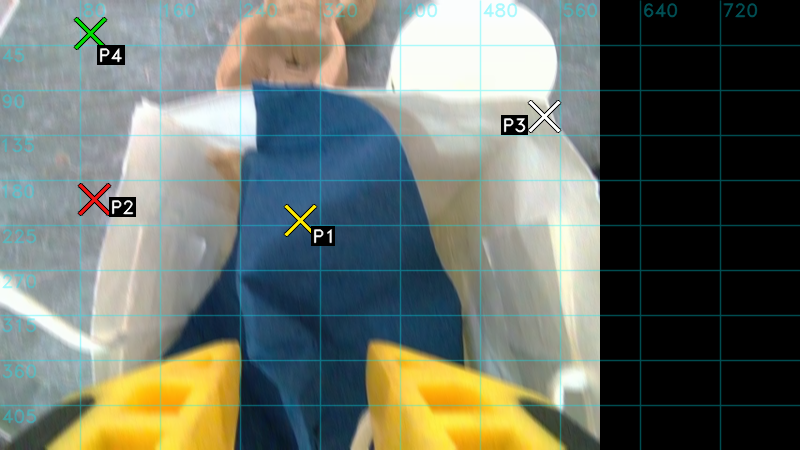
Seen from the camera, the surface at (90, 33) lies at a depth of 0.452 m.
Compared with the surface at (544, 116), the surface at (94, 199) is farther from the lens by 0.309 m.
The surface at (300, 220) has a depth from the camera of 0.111 m.
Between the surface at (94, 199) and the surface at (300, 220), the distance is 0.381 m.
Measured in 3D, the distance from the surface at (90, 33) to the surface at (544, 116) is 0.526 m.
